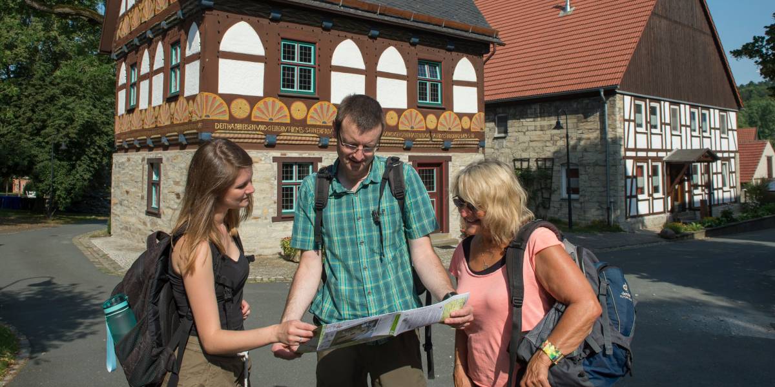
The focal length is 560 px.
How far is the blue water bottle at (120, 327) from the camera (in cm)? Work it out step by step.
Edge pixels: (112, 296), (115, 369)
Real size ~ 29.7 cm
Size in the image = sqrt((115 - 112)**2 + (369 - 296)**2) = 73 px
Distance = focal length * real size / size in the image = 560 * 29.7 / 73 = 227.8 cm
